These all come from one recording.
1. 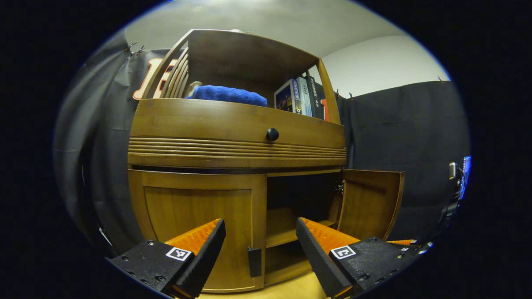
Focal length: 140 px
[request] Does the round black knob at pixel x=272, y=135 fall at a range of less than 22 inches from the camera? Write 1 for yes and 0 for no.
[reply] 1
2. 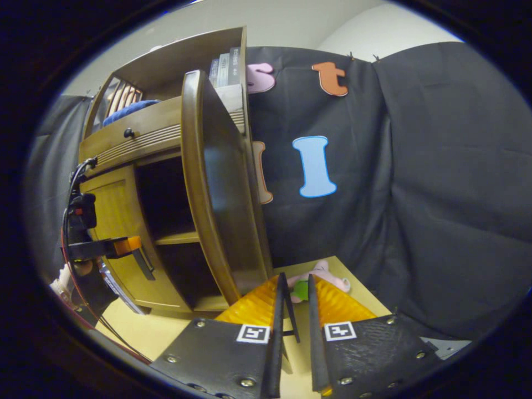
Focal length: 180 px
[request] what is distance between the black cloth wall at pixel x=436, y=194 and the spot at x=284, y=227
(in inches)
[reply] That's roughly 29.2 inches.
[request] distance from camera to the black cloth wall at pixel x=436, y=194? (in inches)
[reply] Looks like 20.4 inches.
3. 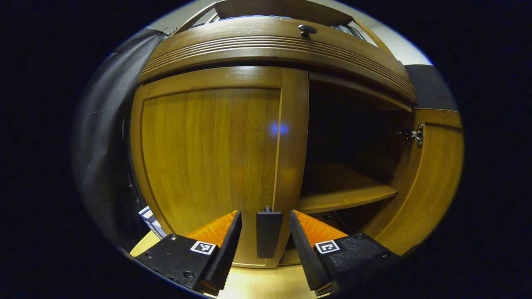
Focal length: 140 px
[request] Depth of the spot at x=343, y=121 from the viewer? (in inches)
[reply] The camera is 16.3 inches from the spot at x=343, y=121.
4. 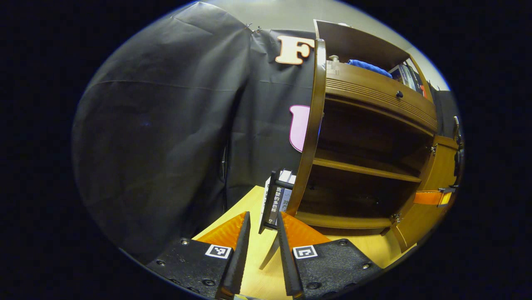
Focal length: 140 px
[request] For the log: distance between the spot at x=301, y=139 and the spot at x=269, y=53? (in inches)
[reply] I'd say 26.2 inches.
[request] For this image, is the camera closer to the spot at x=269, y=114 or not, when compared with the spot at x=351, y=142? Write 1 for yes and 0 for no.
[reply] 0
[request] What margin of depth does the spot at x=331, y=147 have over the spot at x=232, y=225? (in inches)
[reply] Just about 21.1 inches.
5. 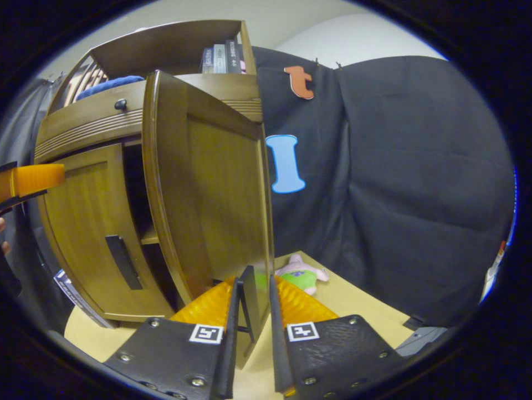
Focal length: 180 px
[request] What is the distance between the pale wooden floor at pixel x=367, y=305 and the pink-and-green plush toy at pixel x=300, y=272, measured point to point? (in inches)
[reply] 11.1 inches
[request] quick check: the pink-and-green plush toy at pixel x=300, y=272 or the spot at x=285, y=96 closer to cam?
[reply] The pink-and-green plush toy at pixel x=300, y=272 is closer.
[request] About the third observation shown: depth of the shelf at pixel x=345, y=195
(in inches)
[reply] Roughly 7.9 inches from the viewpoint.
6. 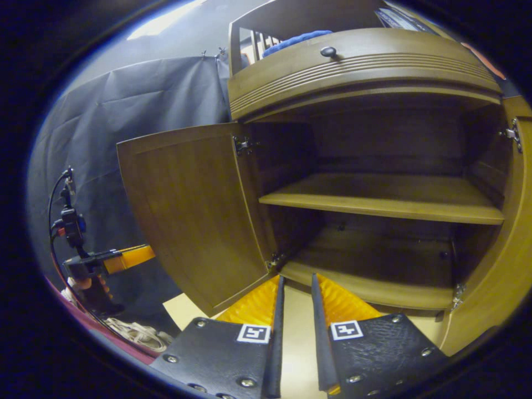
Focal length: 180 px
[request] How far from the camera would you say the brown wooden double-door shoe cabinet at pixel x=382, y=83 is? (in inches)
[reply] I'd say 5.9 inches.
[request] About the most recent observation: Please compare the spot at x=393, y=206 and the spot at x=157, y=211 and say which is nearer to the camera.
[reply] The spot at x=393, y=206 sits closer.
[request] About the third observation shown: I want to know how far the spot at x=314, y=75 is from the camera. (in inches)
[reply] 5.2 inches.
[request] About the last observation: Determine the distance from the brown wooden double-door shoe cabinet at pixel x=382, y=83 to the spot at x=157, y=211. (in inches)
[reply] It comes to 16.0 inches.
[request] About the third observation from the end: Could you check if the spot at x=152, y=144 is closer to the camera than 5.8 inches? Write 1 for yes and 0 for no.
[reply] 0
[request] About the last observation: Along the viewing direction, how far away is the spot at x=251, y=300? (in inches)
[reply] Around 4.0 inches.
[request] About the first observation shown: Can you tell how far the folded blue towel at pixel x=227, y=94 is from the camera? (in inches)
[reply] Roughly 11.1 inches.
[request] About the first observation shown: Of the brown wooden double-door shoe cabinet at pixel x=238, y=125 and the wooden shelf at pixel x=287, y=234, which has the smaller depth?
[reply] That would be the brown wooden double-door shoe cabinet.
